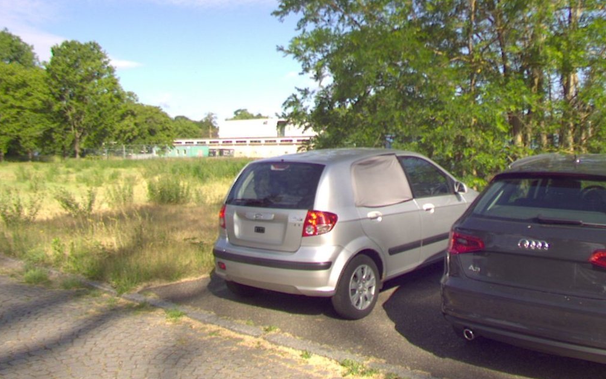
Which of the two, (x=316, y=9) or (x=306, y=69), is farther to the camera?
(x=306, y=69)

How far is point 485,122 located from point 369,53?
2002 mm

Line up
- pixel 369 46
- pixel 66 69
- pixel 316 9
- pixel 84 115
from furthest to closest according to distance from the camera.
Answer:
pixel 84 115 > pixel 66 69 > pixel 316 9 > pixel 369 46

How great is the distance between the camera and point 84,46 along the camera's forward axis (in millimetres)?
57740

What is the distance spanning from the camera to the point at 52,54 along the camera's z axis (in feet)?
187

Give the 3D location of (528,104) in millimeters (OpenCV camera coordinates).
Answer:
(4136, -1497, 10651)

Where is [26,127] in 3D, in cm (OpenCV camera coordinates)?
(-2767, -621, 6316)

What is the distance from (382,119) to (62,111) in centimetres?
5363

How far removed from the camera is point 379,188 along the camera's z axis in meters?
5.72

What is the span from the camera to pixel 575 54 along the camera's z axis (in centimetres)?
927

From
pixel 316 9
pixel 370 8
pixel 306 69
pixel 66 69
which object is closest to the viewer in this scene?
pixel 370 8

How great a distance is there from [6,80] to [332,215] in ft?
220

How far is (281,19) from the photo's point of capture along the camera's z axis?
9.52 m

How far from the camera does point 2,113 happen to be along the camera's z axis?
62.8 metres

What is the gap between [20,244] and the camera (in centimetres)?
926

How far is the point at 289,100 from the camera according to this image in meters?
10.7

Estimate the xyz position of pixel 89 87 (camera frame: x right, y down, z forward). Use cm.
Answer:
(-1943, -912, 5655)

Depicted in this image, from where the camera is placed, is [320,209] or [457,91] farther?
[457,91]

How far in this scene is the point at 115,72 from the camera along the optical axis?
195ft

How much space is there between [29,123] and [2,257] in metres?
53.8

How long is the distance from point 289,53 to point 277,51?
1.14 ft

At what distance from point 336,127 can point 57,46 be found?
178ft

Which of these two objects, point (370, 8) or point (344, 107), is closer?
point (370, 8)
